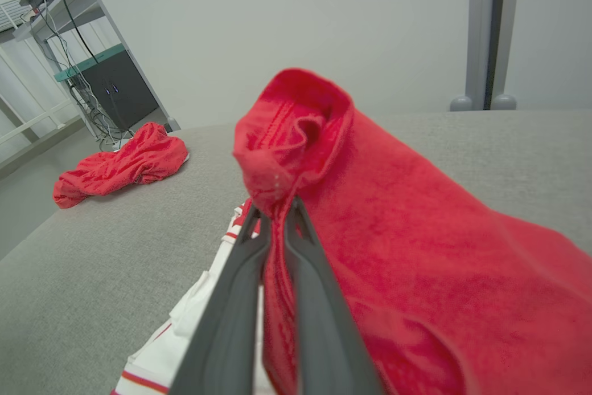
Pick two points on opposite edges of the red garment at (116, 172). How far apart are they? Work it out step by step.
Real size ≈ 23.0 cm
Endpoints: (59, 206), (178, 137)
Size in pixels = √((178 - 59)² + (206 - 137)²) = 138 px
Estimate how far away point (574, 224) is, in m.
0.160
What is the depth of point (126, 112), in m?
1.972
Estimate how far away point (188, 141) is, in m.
0.499
